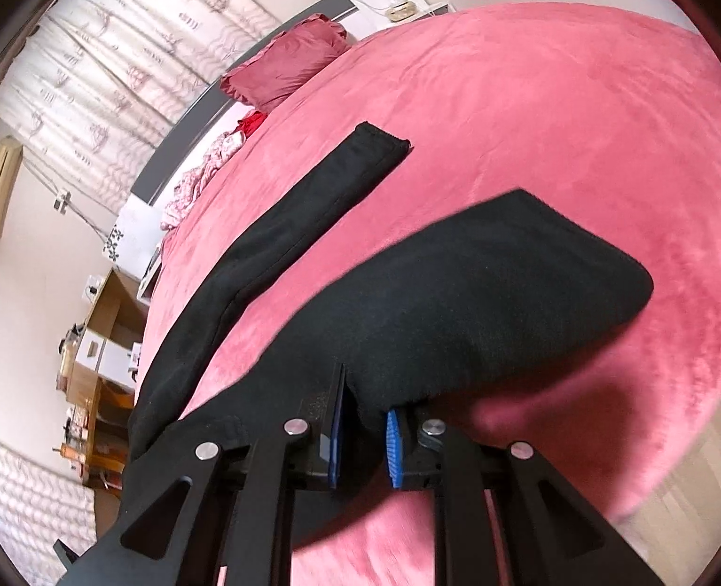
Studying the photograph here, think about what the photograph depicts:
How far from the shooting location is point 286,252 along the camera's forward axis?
0.996ft

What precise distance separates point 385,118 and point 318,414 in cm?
41.3

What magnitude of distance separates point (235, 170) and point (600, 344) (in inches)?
41.24

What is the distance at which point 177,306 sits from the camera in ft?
1.755

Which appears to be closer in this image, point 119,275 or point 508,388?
point 508,388

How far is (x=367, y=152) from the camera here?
0.301 meters

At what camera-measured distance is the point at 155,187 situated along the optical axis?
1.395 metres

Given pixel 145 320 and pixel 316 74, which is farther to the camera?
pixel 145 320

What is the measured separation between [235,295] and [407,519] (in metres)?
0.285

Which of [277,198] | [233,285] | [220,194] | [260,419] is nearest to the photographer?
[260,419]

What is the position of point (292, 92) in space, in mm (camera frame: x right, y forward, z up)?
(-375, 1285, 1114)

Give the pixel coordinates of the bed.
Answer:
(573, 104)

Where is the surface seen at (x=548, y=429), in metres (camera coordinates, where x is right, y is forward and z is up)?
(0.094, 0.109, -0.067)

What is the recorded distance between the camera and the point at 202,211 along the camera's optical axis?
2.821 feet

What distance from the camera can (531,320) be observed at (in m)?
0.117

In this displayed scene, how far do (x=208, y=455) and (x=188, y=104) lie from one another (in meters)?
1.934

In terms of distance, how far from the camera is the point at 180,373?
0.325 m

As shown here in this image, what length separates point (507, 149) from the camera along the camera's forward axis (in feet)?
0.684

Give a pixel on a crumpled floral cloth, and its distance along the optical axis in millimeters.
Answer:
[206,170], 1281 millimeters

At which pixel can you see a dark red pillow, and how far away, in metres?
(286, 66), 1.184 metres
